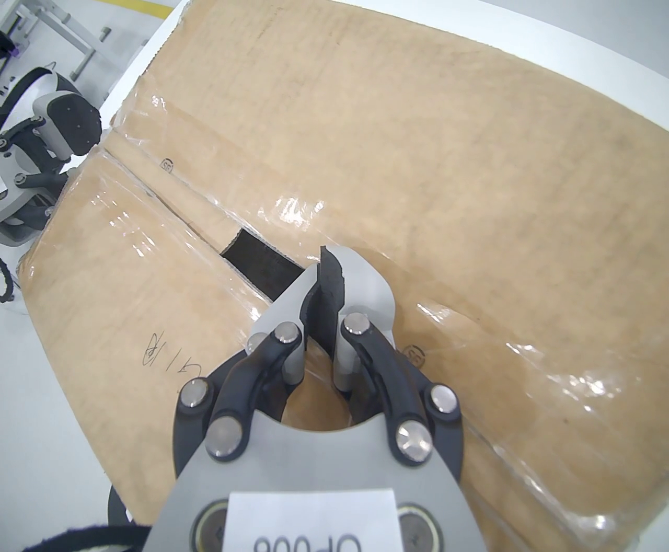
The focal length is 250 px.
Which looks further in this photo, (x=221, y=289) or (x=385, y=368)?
(x=221, y=289)

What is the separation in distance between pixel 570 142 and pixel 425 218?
84 mm

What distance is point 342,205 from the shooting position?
14.9cm

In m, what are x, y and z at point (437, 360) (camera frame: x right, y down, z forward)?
(0.054, 0.046, 0.120)

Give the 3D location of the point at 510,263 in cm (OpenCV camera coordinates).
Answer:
(9.2, -0.2, 12.1)

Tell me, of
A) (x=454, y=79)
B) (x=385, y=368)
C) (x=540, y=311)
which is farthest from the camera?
(x=454, y=79)

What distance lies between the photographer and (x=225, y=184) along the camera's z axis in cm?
17.6

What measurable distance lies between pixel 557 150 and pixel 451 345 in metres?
0.115

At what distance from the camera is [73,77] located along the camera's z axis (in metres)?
1.643

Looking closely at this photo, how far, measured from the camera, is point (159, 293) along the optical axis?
16.6cm

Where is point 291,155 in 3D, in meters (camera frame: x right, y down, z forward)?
(-0.023, -0.073, 0.163)

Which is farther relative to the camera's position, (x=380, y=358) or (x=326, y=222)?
(x=326, y=222)

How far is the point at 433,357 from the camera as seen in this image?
0.121 m

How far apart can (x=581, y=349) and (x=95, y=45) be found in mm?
2260

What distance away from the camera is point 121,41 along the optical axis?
5.160ft

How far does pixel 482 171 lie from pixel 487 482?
148 mm

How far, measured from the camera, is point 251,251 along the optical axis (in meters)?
0.159

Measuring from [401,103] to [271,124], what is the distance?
0.088 meters

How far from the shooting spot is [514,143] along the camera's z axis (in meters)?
0.126

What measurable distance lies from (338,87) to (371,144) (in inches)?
2.00

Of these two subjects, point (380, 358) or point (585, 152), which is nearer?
point (380, 358)

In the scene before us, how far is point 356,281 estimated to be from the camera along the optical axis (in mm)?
96

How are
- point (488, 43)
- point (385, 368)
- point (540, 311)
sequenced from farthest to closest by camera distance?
point (488, 43) → point (540, 311) → point (385, 368)
